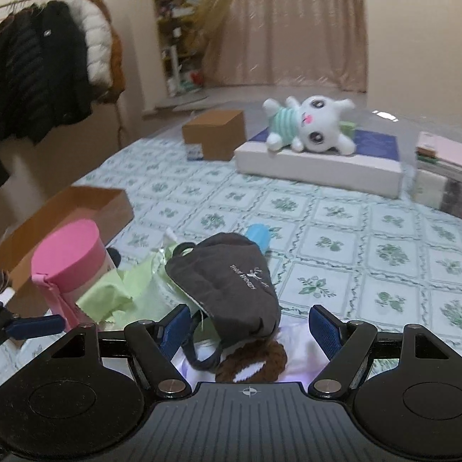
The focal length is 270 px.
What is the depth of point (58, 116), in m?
0.785
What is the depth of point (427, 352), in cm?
7.0
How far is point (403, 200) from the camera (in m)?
0.448
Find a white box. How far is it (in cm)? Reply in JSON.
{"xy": [365, 173], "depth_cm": 46.0}
